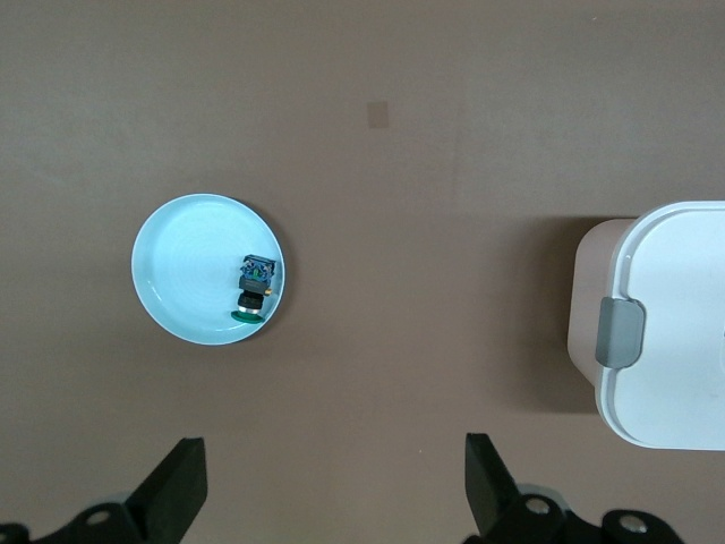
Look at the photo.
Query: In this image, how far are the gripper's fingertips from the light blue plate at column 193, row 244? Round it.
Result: The gap is 43 cm.
